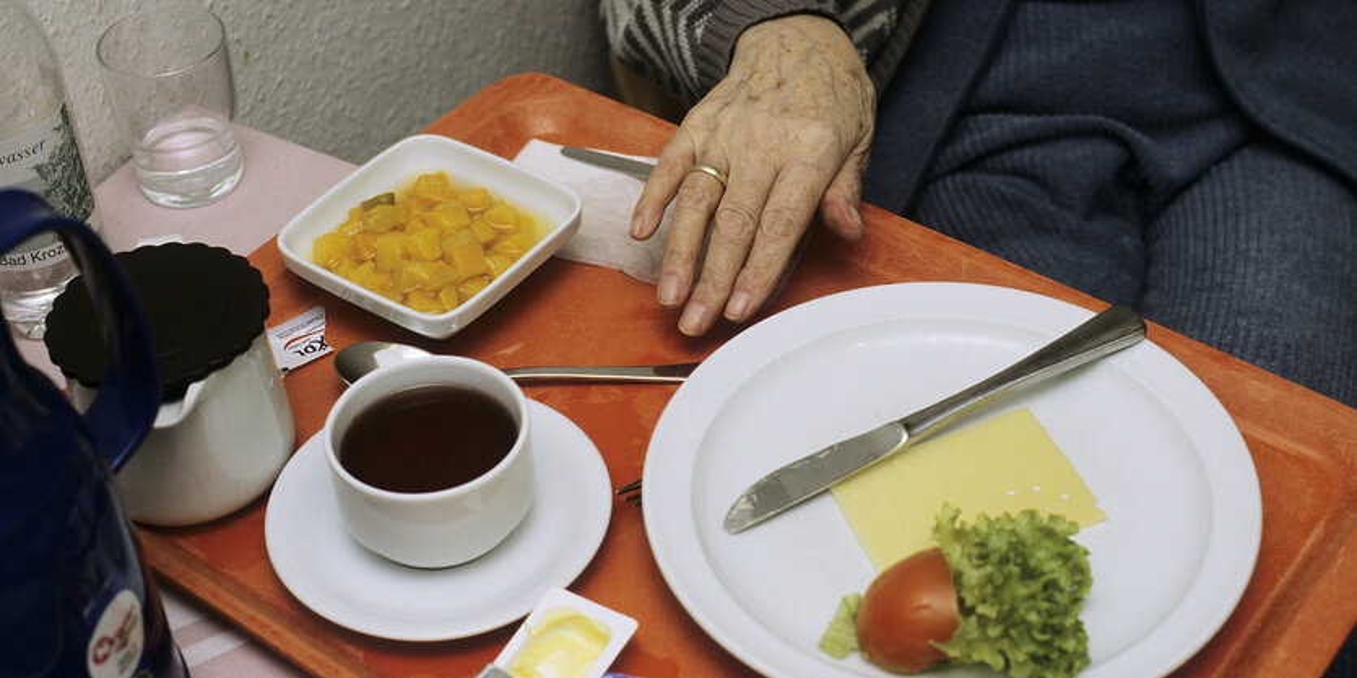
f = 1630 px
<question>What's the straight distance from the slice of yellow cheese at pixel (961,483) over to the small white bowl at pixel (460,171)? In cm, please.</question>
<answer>around 29.6 cm</answer>
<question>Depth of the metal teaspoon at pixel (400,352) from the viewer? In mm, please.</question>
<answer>around 699 mm</answer>
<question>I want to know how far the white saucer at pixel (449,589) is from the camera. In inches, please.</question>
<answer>around 24.0 in</answer>
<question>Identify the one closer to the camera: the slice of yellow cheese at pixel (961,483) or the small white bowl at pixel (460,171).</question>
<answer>the slice of yellow cheese</answer>
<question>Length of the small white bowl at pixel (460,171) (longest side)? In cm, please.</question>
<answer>around 14.3 cm</answer>
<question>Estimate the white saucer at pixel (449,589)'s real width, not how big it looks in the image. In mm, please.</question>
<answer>around 125 mm</answer>
